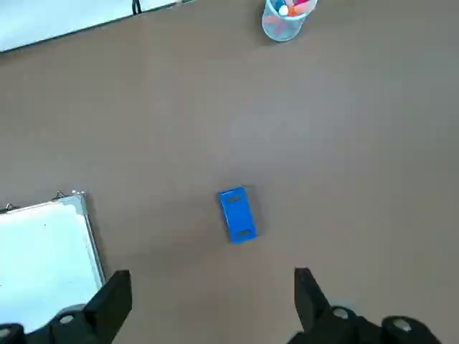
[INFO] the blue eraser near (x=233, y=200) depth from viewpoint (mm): 555
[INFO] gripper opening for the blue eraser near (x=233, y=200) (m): 0.05
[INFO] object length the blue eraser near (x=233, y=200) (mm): 107
